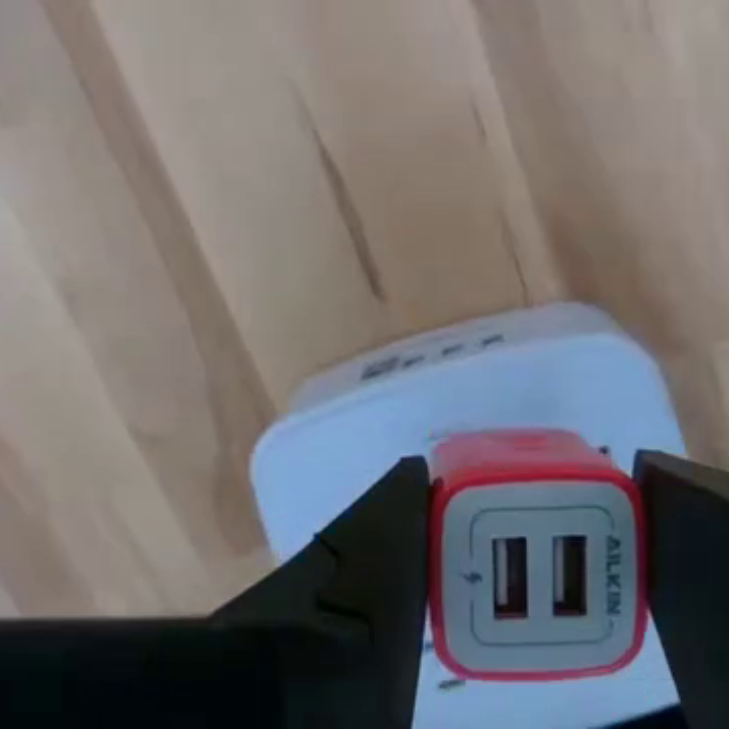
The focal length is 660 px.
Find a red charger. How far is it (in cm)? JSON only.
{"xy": [535, 578], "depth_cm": 8.2}
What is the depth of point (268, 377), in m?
0.170
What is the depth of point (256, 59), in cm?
14.8
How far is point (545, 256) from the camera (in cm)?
16.4
